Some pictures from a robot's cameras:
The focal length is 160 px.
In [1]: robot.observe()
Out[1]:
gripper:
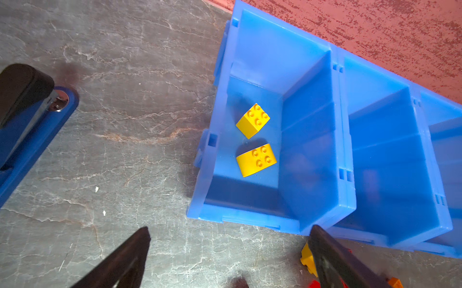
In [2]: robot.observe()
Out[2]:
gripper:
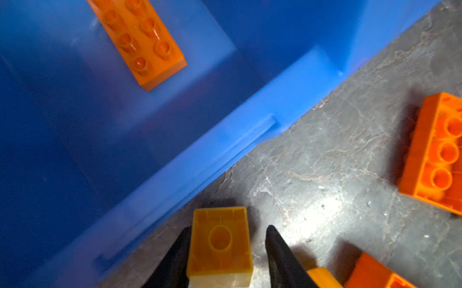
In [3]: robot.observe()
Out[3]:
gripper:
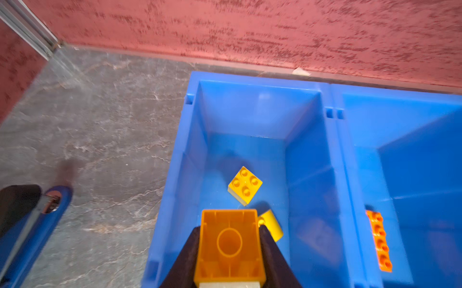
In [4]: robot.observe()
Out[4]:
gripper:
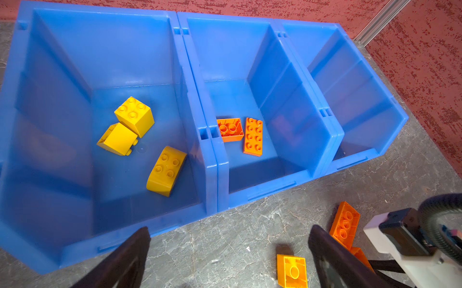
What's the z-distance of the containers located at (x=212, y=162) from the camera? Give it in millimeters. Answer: roughly 145 mm
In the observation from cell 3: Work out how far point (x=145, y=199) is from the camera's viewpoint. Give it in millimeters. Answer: roughly 235 mm
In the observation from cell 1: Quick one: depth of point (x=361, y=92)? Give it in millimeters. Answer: roughly 280 mm
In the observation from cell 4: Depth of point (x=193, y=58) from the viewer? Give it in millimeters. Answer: roughly 189 mm
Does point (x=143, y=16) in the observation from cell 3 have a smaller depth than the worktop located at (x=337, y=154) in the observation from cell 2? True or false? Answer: false
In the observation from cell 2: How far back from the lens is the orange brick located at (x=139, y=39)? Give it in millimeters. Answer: roughly 99 mm
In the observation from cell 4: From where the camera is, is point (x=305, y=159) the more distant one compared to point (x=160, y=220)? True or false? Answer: true
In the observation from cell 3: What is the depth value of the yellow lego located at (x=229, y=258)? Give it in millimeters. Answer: roughly 76 mm
